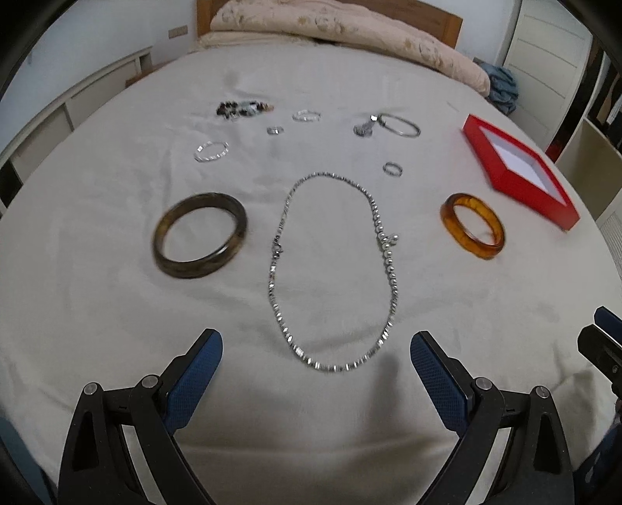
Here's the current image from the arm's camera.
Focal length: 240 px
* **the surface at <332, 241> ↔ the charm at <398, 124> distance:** 247 millimetres
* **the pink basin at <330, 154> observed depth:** not visible
